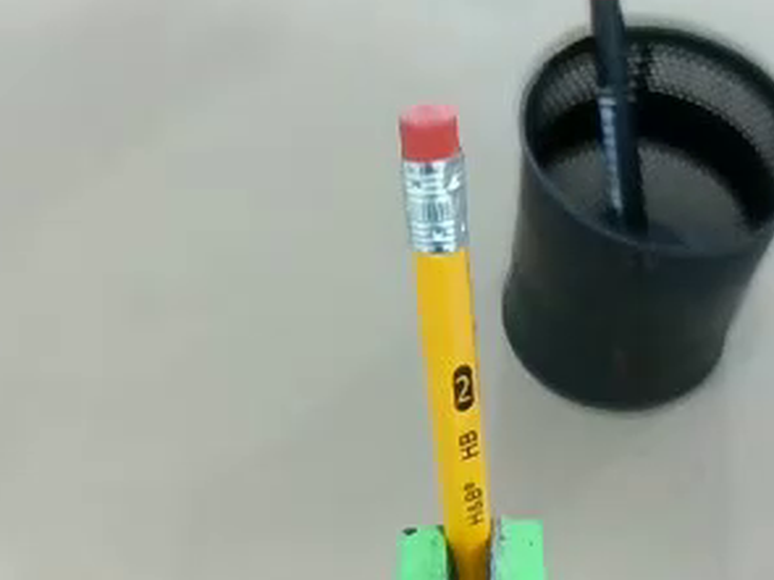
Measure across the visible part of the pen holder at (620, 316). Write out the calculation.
True size ≈ 12.3 cm
Edge pixels: (638, 407), (675, 28)
Size in pixels = √((675 − 638)² + (407 − 28)²) = 381 px
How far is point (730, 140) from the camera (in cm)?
28.8
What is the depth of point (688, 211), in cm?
31.3
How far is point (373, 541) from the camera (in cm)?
29.9
